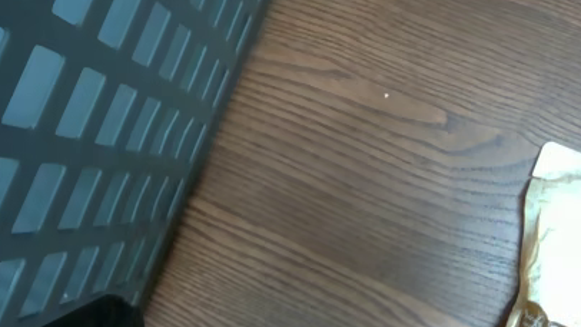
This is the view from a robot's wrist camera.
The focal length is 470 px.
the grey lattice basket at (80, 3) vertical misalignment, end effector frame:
up 5.2 centimetres
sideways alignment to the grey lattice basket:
left 8.9 centimetres
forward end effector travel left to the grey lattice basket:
8.6 centimetres
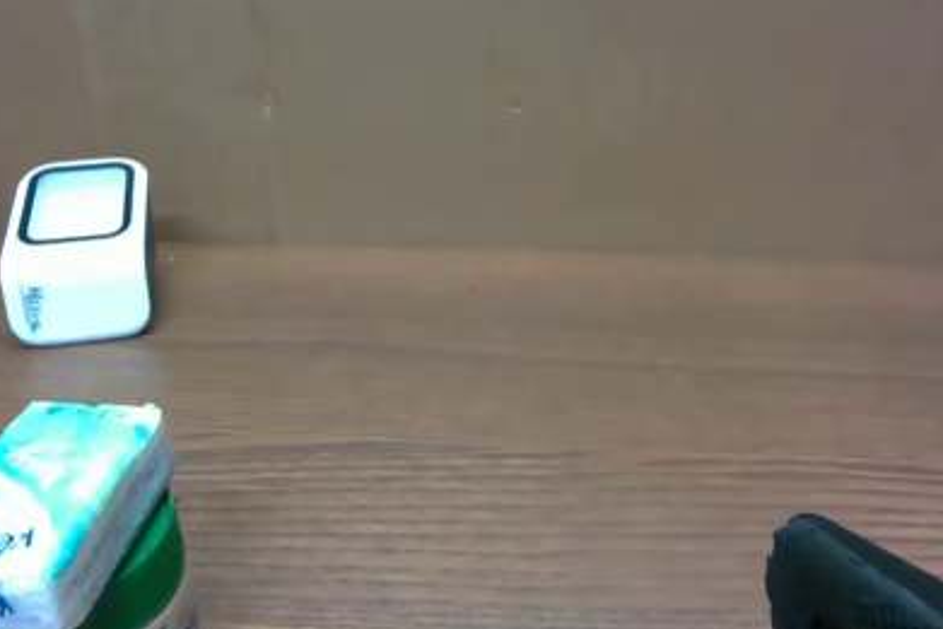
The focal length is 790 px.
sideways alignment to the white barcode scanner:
left 20.5 centimetres
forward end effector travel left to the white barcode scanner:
37.4 centimetres
